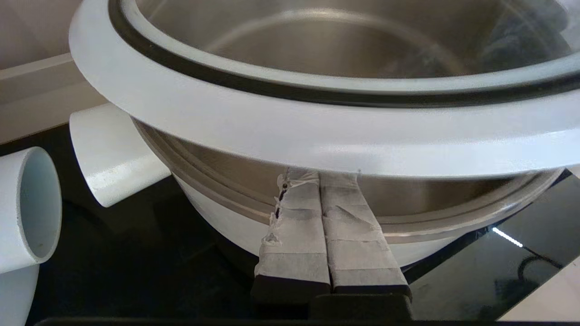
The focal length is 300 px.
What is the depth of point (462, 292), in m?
0.23
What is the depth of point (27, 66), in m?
0.30
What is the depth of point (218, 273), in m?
0.23
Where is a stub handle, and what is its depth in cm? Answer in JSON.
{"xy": [113, 154], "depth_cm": 18.0}
